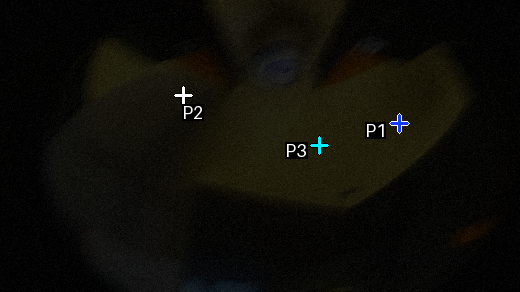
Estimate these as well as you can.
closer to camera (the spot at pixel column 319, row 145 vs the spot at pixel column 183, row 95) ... The spot at pixel column 183, row 95.
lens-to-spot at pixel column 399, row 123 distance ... 251 mm.
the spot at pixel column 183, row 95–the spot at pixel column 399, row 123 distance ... 421 mm.
